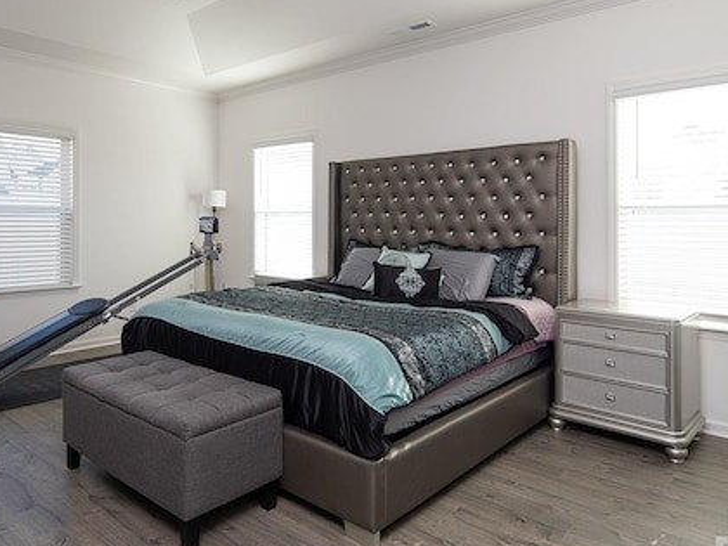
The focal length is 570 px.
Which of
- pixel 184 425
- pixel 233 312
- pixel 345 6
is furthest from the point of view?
pixel 345 6

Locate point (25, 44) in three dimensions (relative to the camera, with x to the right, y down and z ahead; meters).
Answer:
(-2.91, -1.96, 4.70)

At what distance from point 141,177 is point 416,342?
4452 mm

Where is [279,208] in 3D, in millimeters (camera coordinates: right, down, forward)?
(-922, -699, 6111)

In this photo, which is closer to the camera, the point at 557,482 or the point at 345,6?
the point at 557,482

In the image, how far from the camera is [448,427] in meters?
2.66

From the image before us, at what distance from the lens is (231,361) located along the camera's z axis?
2846mm

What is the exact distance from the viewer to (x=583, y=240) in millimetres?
4040

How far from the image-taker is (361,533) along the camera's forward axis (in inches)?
91.7

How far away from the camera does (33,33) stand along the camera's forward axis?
176 inches

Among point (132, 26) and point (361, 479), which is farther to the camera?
point (132, 26)

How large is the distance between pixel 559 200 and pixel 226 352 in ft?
8.22

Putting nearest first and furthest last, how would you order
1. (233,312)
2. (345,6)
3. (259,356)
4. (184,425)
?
(184,425) < (259,356) < (233,312) < (345,6)

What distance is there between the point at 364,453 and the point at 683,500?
162cm

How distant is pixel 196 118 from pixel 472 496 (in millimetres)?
5290

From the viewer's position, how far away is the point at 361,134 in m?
5.28

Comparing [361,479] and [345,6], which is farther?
[345,6]

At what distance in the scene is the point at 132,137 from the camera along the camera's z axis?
5.85 meters

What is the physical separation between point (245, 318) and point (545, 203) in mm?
2282

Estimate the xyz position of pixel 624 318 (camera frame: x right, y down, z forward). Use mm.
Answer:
(1480, 255, 3296)

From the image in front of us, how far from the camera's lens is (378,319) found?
121 inches

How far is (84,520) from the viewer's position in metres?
2.45

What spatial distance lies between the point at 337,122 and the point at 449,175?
1.47m
